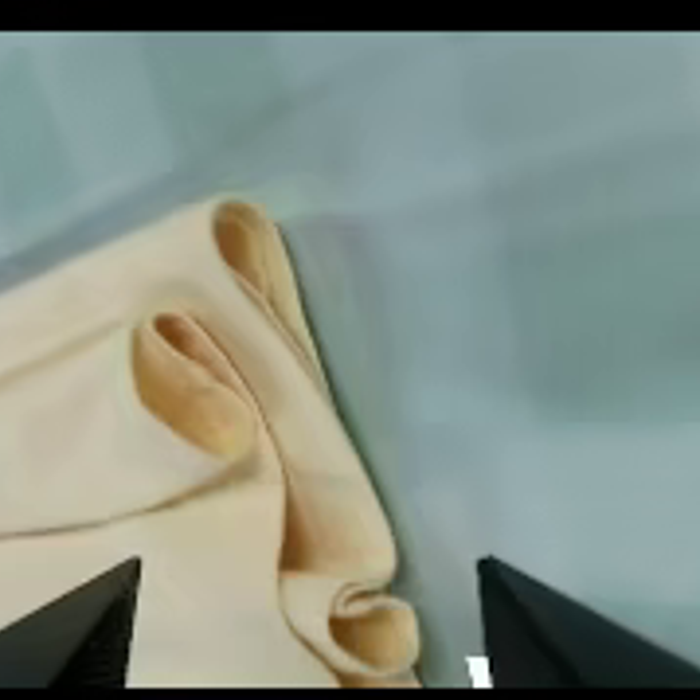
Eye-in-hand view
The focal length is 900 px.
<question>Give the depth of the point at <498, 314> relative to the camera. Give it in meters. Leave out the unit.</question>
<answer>0.200</answer>
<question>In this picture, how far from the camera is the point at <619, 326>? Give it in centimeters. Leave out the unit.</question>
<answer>18.4</answer>
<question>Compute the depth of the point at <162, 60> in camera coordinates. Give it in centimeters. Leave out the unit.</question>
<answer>23.3</answer>
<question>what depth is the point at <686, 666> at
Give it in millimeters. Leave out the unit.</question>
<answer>140</answer>
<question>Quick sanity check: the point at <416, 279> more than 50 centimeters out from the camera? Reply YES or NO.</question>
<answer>NO</answer>
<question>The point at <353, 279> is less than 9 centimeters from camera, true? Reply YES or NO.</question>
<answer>NO</answer>
